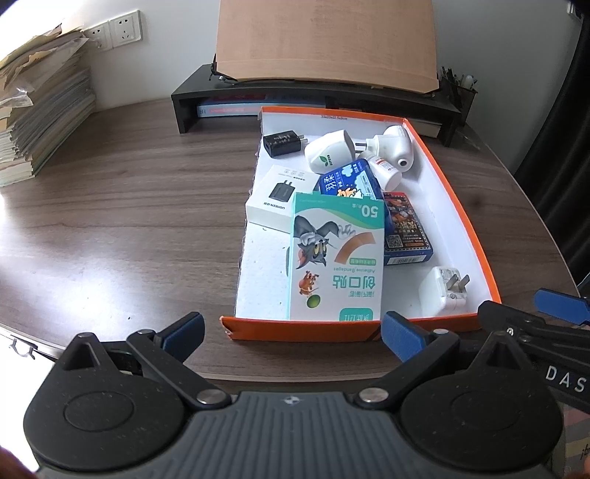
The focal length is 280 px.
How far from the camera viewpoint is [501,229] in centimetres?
30.7

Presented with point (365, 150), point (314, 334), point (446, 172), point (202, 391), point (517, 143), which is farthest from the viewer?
point (517, 143)

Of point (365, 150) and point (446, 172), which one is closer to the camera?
point (365, 150)

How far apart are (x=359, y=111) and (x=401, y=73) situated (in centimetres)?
10.7

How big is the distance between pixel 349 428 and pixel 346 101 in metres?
0.47

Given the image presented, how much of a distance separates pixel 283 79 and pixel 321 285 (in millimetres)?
348

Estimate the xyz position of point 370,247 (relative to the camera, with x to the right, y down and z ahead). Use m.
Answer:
(0.056, -0.003, 0.197)

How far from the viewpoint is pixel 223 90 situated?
361 mm

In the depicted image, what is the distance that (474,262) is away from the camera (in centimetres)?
22.8

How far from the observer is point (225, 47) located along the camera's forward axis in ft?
1.15

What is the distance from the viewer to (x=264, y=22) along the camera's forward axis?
13.24 inches

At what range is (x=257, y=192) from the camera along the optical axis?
28.2 cm

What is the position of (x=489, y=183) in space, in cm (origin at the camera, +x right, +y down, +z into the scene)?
(33.5, -11.7, 37.5)

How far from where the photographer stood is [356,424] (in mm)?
50

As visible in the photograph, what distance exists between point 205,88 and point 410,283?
15.80 inches

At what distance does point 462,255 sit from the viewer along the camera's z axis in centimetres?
24.7

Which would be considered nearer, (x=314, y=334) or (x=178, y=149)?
(x=314, y=334)

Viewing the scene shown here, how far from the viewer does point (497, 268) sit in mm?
266

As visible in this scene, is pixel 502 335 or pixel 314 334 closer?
pixel 502 335

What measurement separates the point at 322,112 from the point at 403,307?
0.997 ft

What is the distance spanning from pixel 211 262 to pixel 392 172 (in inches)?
8.98

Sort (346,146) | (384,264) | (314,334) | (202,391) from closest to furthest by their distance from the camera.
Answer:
(202,391), (314,334), (384,264), (346,146)

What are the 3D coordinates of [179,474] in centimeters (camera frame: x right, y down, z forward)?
(-2.0, 4.0, 3.4)
